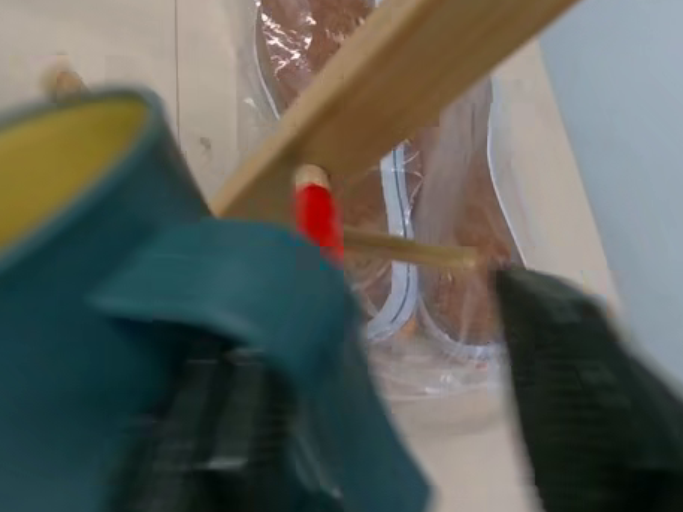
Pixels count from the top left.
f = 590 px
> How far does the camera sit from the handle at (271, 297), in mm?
72 millimeters
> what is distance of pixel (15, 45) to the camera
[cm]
29 centimeters
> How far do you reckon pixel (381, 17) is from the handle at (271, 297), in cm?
7 centimeters
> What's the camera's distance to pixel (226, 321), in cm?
7 centimeters
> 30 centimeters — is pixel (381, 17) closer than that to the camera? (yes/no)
yes
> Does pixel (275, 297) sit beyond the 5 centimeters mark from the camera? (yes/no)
yes
